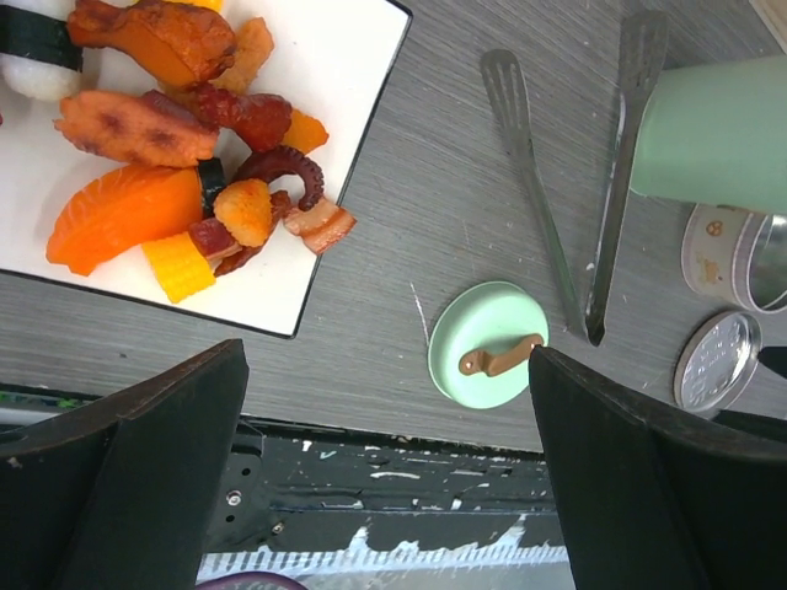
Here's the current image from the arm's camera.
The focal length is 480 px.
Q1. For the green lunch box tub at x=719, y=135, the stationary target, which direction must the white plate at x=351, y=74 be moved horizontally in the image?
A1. right

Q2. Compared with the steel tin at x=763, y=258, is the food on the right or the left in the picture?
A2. left

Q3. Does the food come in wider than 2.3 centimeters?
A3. yes

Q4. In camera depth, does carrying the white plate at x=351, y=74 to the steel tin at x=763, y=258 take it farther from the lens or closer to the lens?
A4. farther

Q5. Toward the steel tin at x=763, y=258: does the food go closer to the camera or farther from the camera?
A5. farther

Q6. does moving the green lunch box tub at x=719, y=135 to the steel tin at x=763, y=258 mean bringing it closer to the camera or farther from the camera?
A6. farther

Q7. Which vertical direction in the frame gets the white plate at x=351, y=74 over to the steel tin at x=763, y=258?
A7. down

